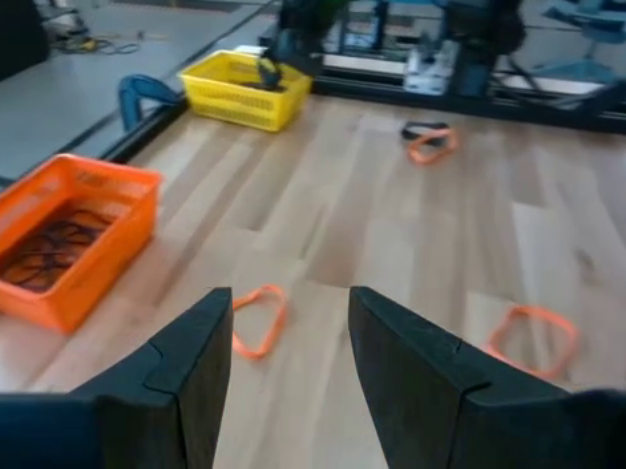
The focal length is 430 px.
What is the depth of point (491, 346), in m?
0.299
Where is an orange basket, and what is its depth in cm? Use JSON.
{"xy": [99, 187], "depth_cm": 39.3}
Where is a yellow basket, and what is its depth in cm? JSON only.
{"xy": [225, 101], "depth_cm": 54.6}
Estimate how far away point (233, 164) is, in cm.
48.8
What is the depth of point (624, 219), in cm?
40.6
